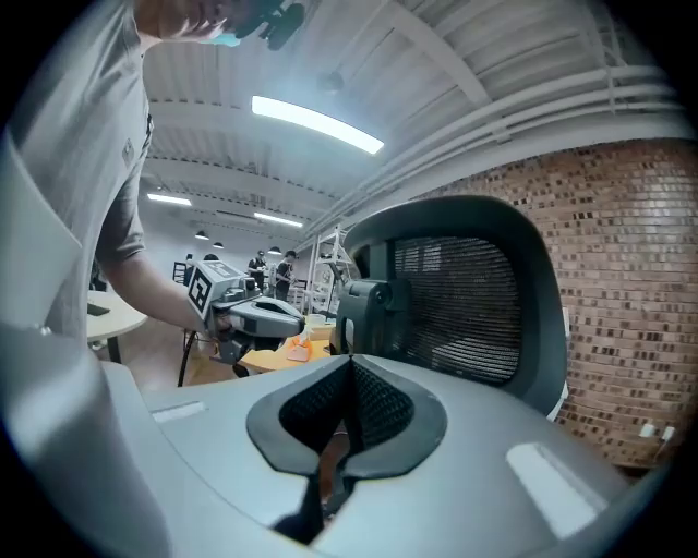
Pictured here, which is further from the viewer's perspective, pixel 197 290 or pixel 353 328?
pixel 197 290

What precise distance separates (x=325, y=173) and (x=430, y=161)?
1.762m

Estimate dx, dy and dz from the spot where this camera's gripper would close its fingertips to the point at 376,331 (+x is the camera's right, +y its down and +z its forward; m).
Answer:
(0.031, -0.002, 0.038)

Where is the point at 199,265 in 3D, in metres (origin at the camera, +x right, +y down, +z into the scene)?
(-0.232, -0.016, 0.198)

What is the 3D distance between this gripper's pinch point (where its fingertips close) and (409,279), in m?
0.098

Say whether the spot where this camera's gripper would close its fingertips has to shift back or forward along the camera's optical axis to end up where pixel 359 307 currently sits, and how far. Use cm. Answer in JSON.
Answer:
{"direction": "forward", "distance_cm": 4.4}

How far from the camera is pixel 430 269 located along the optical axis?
0.142m

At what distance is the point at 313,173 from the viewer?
2556mm

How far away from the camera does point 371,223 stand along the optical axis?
0.530 feet

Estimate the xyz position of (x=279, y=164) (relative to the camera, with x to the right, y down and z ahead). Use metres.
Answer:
(-1.184, -1.872, 2.305)

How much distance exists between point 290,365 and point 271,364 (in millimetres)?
79

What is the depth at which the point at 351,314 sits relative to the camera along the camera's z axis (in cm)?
15.9

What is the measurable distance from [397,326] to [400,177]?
216.0 cm

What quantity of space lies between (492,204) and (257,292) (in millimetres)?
339

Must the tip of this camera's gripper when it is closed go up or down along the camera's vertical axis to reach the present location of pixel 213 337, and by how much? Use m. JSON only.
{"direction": "down", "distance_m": 0.040}

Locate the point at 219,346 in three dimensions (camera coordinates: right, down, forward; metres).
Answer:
(-0.207, 0.111, 0.207)

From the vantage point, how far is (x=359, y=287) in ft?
0.530

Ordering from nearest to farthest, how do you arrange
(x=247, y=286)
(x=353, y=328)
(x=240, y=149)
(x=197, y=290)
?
(x=353, y=328) → (x=197, y=290) → (x=247, y=286) → (x=240, y=149)

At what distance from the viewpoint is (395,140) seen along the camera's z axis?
1.607 m

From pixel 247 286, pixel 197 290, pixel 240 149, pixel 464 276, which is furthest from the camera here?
pixel 240 149

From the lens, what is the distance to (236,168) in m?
2.371

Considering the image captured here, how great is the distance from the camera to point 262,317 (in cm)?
20.4

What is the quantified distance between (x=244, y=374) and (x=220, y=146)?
313.0cm

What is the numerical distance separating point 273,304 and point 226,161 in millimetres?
3494

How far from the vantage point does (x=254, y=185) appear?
2.695 m

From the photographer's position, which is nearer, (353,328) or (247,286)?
(353,328)

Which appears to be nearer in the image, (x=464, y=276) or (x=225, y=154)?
(x=464, y=276)
